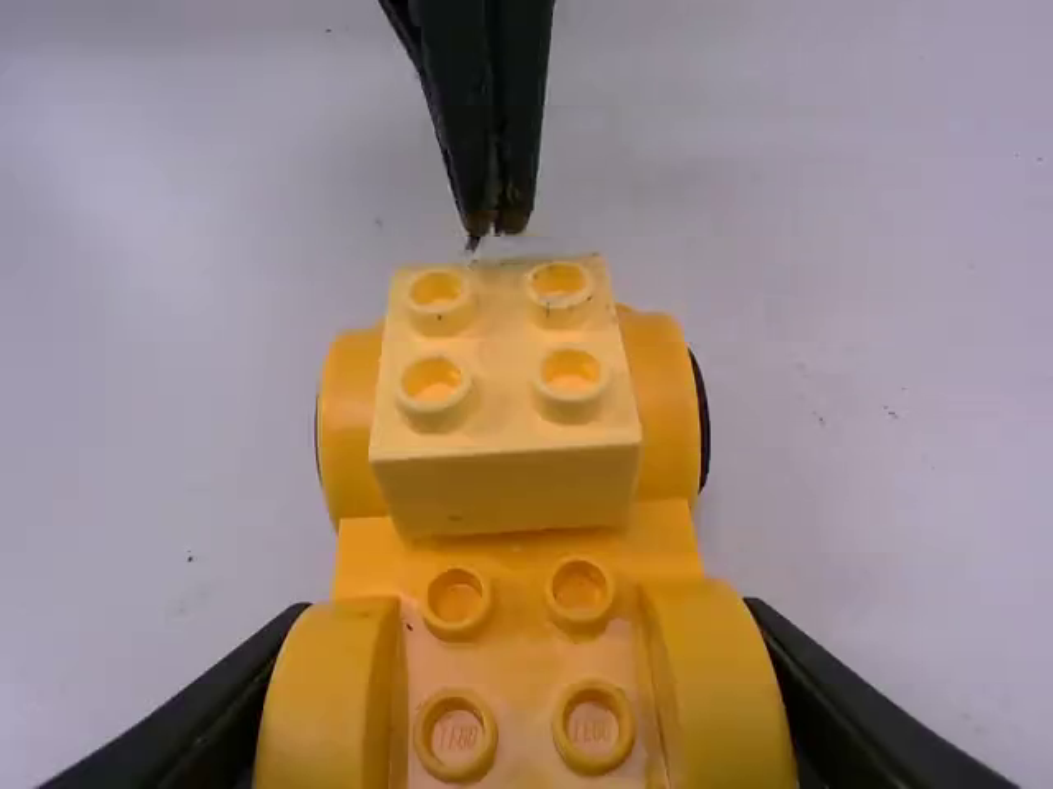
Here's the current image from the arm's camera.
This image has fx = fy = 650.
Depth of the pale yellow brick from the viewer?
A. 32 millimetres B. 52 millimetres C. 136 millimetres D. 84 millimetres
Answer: D
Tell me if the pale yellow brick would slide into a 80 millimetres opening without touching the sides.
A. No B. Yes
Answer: B
